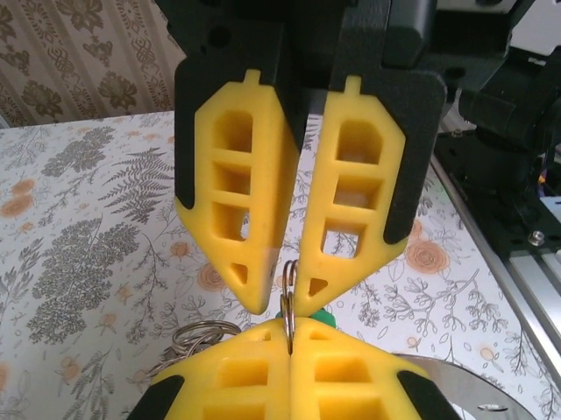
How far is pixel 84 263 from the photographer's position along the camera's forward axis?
1.178 feet

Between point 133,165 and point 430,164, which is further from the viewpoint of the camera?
point 133,165

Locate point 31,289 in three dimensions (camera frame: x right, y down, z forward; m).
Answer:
(-0.255, 0.080, 0.342)

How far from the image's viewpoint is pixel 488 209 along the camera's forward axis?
1.150 ft

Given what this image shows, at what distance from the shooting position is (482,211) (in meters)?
0.351

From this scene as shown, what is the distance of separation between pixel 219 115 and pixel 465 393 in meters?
0.261

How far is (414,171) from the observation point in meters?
0.078

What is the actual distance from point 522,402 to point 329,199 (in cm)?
25.6

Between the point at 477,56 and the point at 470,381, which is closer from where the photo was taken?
the point at 477,56

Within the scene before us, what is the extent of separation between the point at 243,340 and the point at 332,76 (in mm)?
64

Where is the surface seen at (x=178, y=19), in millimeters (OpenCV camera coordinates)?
(-29, -53, 94)

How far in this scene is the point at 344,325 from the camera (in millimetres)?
286

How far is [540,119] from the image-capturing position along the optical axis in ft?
0.907

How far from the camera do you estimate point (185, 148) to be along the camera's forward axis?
0.292 feet

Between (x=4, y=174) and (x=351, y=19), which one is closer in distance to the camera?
(x=351, y=19)

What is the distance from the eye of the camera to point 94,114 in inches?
25.24

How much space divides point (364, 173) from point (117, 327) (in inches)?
11.85

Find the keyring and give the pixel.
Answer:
(287, 281)
